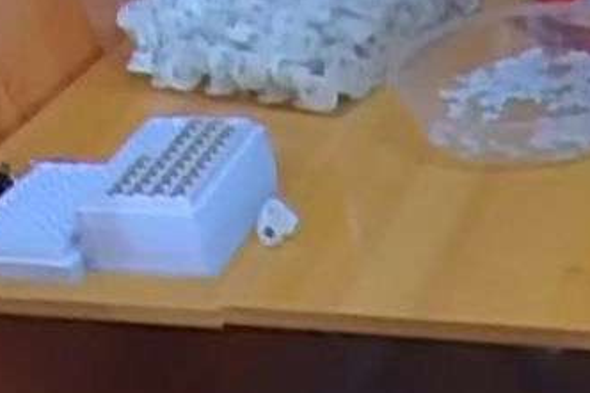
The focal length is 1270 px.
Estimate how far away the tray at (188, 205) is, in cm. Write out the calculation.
Endpoints: (86, 196), (275, 195)
Real size ≈ 13.3 cm
Size in pixels = √((275 − 86)² + (196 − 195)²) = 189 px
Distance from the camera = focal length × real size ÷ size in pixels = 1270 × 13.3 ÷ 189 = 89.4 cm
